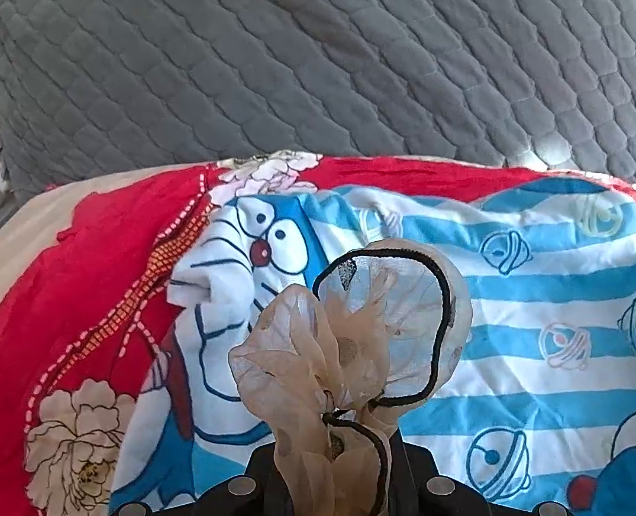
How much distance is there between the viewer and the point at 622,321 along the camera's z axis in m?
0.18

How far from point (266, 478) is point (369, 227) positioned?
184mm

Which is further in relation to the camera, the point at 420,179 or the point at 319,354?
the point at 420,179

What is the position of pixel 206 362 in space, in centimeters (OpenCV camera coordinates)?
(-5.3, 4.8, 16.3)

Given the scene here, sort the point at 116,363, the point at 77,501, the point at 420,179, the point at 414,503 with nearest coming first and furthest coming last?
the point at 414,503
the point at 77,501
the point at 116,363
the point at 420,179

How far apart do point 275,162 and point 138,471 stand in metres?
0.30

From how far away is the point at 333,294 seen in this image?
4.01 inches

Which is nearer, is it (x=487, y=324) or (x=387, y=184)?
(x=487, y=324)

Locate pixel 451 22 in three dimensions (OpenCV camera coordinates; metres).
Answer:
(0.147, -0.291, 0.352)

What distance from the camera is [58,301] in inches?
9.49

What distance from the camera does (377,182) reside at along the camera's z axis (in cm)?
33.7

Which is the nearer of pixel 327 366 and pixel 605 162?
pixel 327 366

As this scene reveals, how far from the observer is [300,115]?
1.417ft

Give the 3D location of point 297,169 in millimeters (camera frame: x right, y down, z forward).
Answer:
(-21, -89, 363)

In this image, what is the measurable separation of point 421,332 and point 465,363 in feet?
0.37

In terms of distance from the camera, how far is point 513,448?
141 mm

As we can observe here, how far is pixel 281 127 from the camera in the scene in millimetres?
441

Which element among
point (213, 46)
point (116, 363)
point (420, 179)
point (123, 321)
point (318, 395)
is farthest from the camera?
point (213, 46)

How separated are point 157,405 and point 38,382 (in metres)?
0.12

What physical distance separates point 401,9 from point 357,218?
0.988 ft

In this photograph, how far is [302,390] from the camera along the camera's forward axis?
0.09m

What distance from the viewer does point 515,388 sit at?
0.17 m

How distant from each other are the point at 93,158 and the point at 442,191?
47.4 cm
